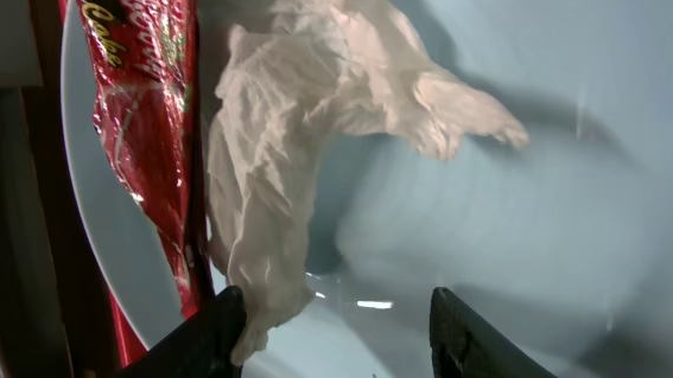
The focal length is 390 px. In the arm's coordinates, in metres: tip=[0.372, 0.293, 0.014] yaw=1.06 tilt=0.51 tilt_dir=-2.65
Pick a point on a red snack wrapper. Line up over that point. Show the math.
Red snack wrapper: at (140, 83)
Spot straight below the gripper: (366, 272)
Error right in the image ≈ -0.054 m
Error up in the image ≈ 0.054 m
Image right, in the arm's axes = (cos(yaw), sin(yaw)) = (cos(1.06), sin(1.06)) = (0.489, 0.872)
Image up, in the arm's axes = (-sin(yaw), cos(yaw)) = (-0.872, 0.489)
Move = error right * image right + error up * image up = -0.054 * (0.489, 0.872) + 0.054 * (-0.872, 0.489) = (-0.073, -0.021) m
Goal = tip + move = (0.372, 0.293) + (-0.073, -0.021) = (0.299, 0.272) m
Length of the move = sqrt((-0.073)^2 + (-0.021)^2) = 0.076 m
Lined up before the move (within 0.02 m)? 0.076 >= 0.02, so no
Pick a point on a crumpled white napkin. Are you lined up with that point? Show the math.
Crumpled white napkin: at (283, 129)
Spot straight below the gripper: (366, 272)
Error right in the image ≈ -0.013 m
Error up in the image ≈ 0.043 m
Image right, in the arm's axes = (cos(yaw), sin(yaw)) = (cos(1.06), sin(1.06)) = (0.489, 0.872)
Image up, in the arm's axes = (-sin(yaw), cos(yaw)) = (-0.872, 0.489)
Move = error right * image right + error up * image up = -0.013 * (0.489, 0.872) + 0.043 * (-0.872, 0.489) = (-0.044, 0.010) m
Goal = tip + move = (0.372, 0.293) + (-0.044, 0.010) = (0.328, 0.303) m
Length of the move = sqrt((-0.044)^2 + 0.010^2) = 0.045 m
Lined up (within 0.02 m)? 0.045 >= 0.02, so no
